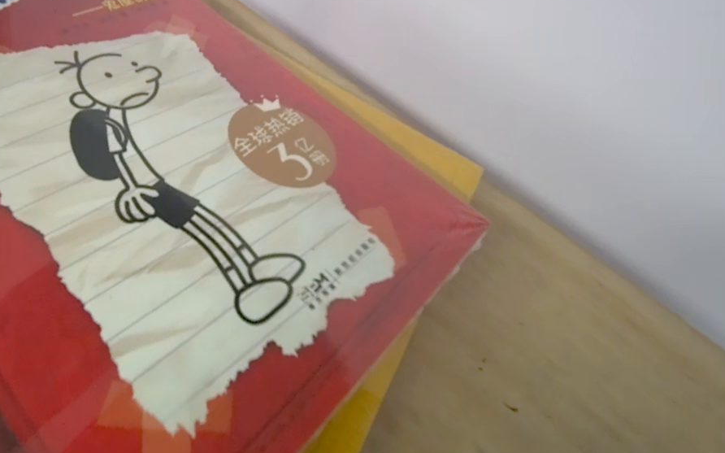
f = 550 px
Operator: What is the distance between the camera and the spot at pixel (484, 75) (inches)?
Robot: It's about 16 in away.
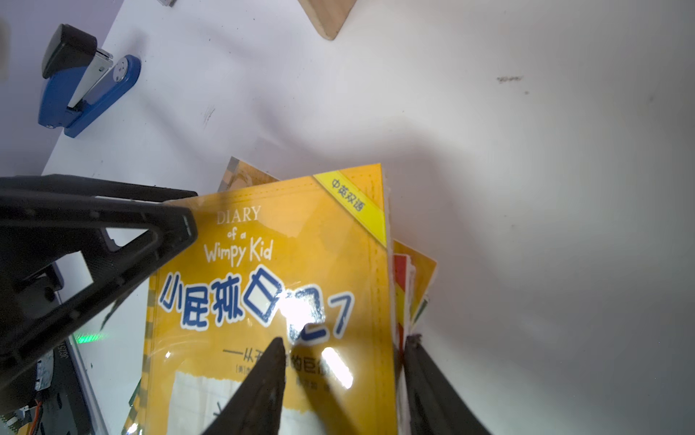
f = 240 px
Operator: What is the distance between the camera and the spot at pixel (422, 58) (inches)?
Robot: It's about 6 in away.
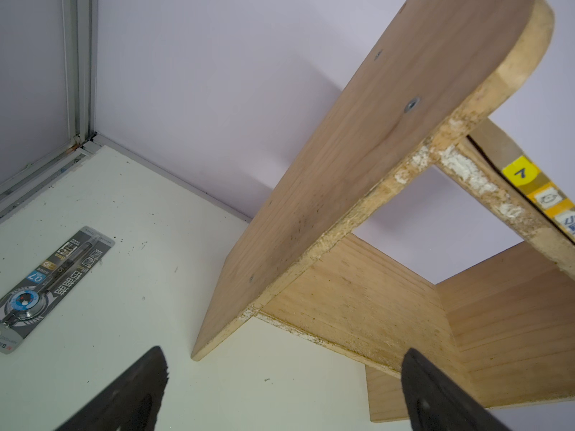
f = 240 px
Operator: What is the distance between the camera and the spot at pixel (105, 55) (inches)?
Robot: It's about 18 in away.
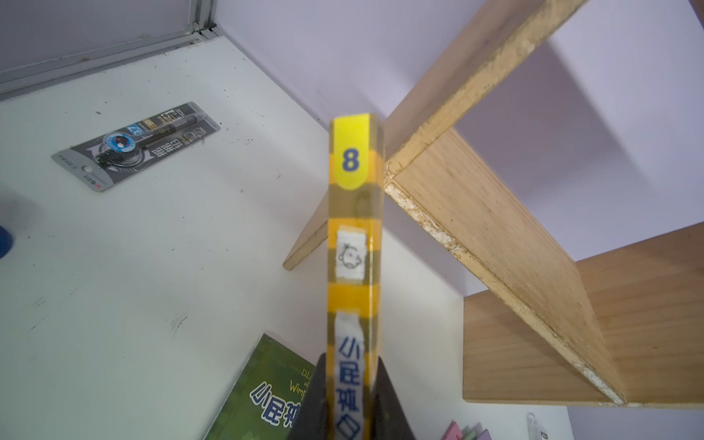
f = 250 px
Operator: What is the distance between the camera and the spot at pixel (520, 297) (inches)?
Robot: It's about 10 in away.
